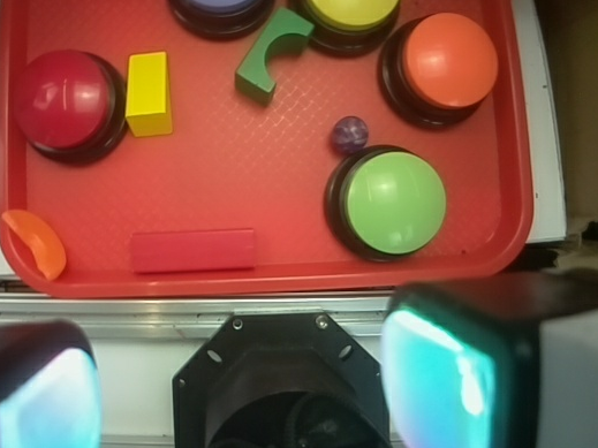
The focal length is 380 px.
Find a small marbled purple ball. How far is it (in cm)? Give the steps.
Location: (350, 134)
Edges: (349, 116), (349, 154)
Apparent span = 154 - 116 = 38 px
Physical span: about 2.7 cm
Depth = focal length * physical span / apparent span = 380 * 2.7 / 38 = 27.0 cm
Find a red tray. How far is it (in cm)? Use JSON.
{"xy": [274, 185], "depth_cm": 29.4}
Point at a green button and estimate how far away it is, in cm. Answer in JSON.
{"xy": [388, 199], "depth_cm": 25.8}
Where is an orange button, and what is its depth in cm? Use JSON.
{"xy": [447, 63], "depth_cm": 26.2}
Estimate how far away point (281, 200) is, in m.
0.29
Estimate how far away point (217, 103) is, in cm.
29.6
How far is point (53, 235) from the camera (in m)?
0.28
